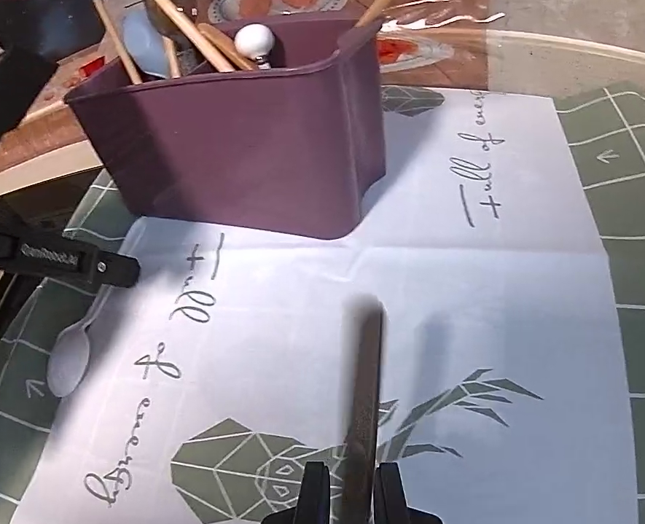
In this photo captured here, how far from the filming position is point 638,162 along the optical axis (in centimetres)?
23.5

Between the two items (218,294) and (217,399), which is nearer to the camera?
(217,399)

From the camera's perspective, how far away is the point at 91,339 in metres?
0.244

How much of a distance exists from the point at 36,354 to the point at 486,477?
260 mm

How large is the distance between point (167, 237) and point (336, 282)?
125 millimetres

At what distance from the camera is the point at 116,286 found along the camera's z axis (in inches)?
9.83

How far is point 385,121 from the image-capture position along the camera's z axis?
1.063ft

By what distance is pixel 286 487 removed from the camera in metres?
0.167

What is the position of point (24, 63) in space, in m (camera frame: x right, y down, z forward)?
(-0.128, -0.094, 0.150)

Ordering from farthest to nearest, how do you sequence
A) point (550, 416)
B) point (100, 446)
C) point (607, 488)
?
1. point (100, 446)
2. point (550, 416)
3. point (607, 488)

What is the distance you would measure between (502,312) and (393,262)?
6.2cm

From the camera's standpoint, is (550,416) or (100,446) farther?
(100,446)

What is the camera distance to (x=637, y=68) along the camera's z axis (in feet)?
0.905

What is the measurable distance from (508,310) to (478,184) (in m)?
0.096

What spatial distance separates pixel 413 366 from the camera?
0.193 m

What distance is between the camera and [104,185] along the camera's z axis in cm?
33.4

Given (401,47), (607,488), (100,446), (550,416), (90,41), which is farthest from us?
(90,41)

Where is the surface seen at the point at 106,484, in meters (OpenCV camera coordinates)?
(-0.108, 0.102, 0.181)

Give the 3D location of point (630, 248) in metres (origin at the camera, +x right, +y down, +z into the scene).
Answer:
(0.167, -0.016, 0.206)

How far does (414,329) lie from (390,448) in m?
0.058

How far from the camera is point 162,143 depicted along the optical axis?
243 mm

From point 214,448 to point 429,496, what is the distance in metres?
0.097

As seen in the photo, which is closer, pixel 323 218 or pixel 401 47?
pixel 323 218
